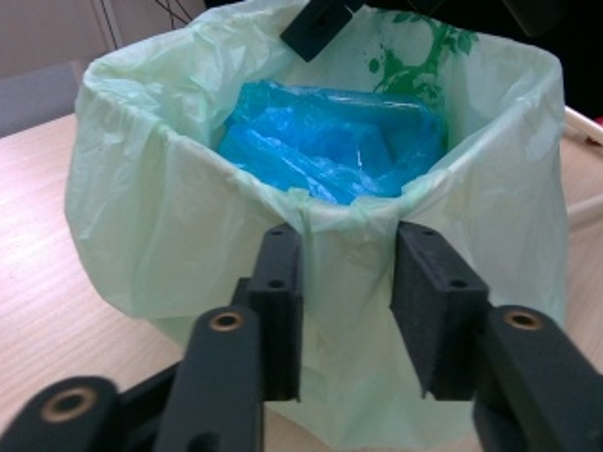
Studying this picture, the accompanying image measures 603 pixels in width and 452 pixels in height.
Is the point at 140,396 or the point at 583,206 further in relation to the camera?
the point at 583,206

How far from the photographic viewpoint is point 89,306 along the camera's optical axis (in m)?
0.263

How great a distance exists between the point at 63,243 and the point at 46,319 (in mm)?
68

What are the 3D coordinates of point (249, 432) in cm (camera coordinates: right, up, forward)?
(-0.6, -2.4, 4.8)

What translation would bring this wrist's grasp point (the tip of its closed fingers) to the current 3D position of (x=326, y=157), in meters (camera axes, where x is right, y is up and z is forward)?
(-0.001, 0.043, 0.096)

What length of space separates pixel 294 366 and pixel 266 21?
0.204m

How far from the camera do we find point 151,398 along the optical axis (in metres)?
0.066

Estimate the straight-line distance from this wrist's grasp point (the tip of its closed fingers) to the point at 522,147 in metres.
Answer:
0.068

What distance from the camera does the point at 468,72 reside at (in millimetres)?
198

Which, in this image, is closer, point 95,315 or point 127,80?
point 127,80

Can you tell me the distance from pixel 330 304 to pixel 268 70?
0.172 m

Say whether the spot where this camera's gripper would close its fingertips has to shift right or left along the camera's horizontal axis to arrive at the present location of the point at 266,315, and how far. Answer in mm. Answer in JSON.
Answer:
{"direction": "left", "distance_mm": 20}

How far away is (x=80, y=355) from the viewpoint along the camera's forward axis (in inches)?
9.35

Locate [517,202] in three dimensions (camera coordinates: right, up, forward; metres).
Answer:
(0.071, 0.008, 0.131)

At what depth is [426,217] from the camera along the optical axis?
97 mm

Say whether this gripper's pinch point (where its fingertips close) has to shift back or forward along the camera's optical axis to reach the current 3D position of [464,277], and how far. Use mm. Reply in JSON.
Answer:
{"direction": "back", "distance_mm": 39}

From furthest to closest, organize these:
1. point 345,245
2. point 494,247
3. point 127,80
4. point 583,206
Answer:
point 583,206
point 127,80
point 494,247
point 345,245

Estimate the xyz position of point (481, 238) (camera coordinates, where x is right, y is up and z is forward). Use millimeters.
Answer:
(54, -4, 120)

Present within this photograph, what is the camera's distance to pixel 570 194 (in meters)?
0.332

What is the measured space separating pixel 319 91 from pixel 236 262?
131 millimetres

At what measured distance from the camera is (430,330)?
76mm

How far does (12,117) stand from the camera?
1.880 metres

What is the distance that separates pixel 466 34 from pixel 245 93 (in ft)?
0.375

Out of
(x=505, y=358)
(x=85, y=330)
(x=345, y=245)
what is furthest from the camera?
(x=85, y=330)

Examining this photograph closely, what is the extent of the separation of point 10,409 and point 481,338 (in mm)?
244

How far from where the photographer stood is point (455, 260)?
7.9 centimetres

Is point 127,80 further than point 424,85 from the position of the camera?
No
